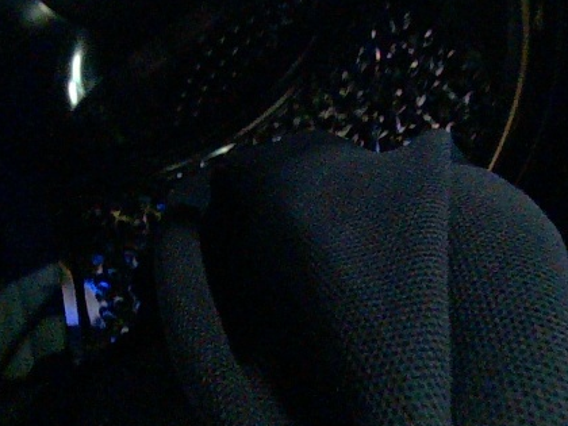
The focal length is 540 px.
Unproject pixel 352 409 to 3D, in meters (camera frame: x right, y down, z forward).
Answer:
(0.008, 0.022, 0.063)

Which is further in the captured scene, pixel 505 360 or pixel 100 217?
pixel 100 217

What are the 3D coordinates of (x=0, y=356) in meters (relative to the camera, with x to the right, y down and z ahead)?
(-0.210, 0.106, 0.408)

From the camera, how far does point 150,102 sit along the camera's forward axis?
550 millimetres

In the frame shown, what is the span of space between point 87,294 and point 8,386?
9.8 centimetres

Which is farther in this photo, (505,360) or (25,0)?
(25,0)

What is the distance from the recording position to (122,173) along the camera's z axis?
558 mm

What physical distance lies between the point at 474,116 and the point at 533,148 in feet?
0.598

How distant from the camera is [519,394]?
6.1cm

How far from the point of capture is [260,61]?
558 mm

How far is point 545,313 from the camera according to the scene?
6.6 centimetres

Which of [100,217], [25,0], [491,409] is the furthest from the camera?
[100,217]

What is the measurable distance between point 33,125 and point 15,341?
0.198 meters

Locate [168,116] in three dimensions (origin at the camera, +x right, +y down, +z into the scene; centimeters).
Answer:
(-12.1, -10.1, 56.5)

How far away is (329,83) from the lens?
543 mm

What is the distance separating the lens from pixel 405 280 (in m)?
0.067

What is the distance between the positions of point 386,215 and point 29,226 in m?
0.489

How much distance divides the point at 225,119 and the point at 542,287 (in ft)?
1.758

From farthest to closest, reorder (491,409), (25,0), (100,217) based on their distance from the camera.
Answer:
(100,217), (25,0), (491,409)

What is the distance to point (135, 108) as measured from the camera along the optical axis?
546 millimetres

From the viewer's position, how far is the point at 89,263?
0.487m

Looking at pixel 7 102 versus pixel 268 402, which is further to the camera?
pixel 7 102

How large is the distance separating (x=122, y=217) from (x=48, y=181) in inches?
3.40
